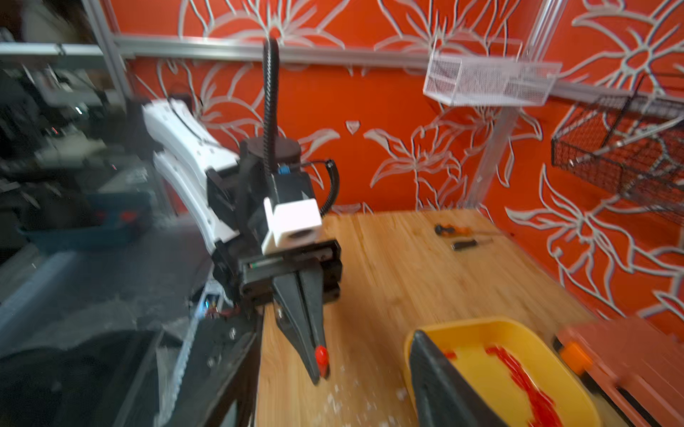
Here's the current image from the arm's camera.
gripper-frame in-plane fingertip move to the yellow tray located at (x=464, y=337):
Right by 232 mm and down by 300 mm
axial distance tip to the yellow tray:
229 mm
